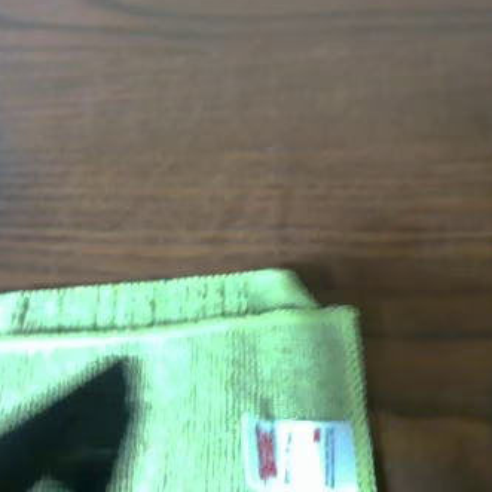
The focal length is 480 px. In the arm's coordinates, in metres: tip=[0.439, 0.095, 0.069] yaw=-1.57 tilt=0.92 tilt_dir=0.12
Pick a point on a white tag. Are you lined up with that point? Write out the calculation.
White tag: pixel (306, 455)
Where the gripper would land, going straight down: (351, 429)
Offset right in the image: about -0.015 m
Offset up in the image: about -0.008 m
Image right, in the arm's axes = (cos(yaw), sin(yaw)) = (cos(-1.57), sin(-1.57)) = (0.001, -1.000)
Image up, in the arm's axes = (-sin(yaw), cos(yaw)) = (1.000, 0.001)
Move = offset right * image right + offset up * image up = -0.015 * (0.001, -1.000) + (-0.008) * (1.000, 0.001) = (-0.008, 0.015) m
New position = tip + move = (0.439, 0.095) + (-0.008, 0.015) = (0.431, 0.110) m
Distance to move = sqrt((-0.008)^2 + 0.015^2) = 0.017 m
Lined up (within 0.02 m)? 0.017 < 0.02, so yes
